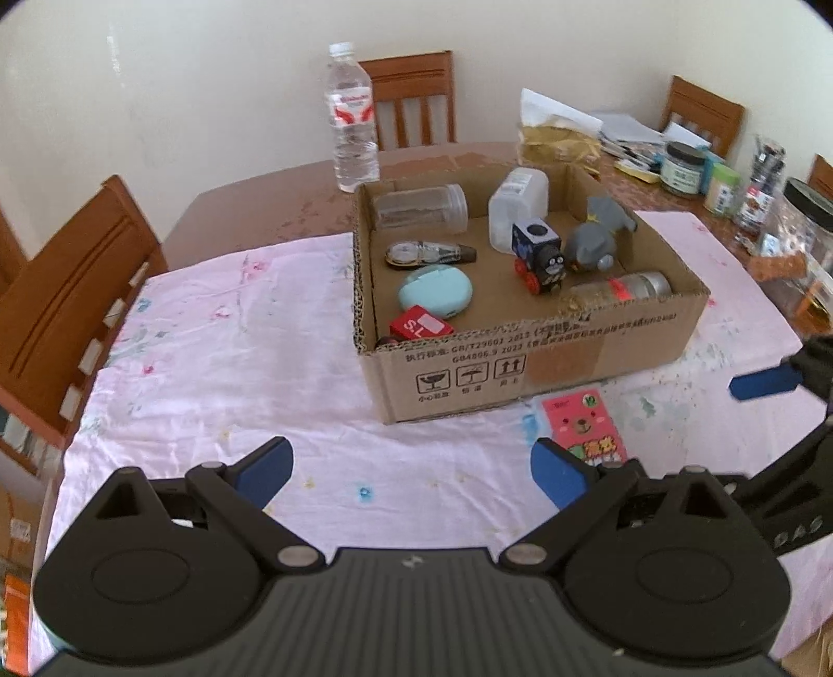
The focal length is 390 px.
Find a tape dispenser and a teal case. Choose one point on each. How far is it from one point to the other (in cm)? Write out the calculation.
Tape dispenser: pixel (430, 254), depth ≈ 35.3 cm
Teal case: pixel (435, 292), depth ≈ 29.4 cm
Offset in the image plane ≈ 4.5 cm
Depth offset = 35.3 - 29.4 = 5.9 cm
Total distance = √(offset in the image plane² + depth offset²) = √(4.5² + 5.9²) = 7.4 cm
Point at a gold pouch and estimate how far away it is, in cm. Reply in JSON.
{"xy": [557, 143], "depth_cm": 49.5}
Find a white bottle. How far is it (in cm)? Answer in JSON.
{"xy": [516, 206], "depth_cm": 32.0}
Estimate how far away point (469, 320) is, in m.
0.305
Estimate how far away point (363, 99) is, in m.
0.425
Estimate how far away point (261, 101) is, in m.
1.005
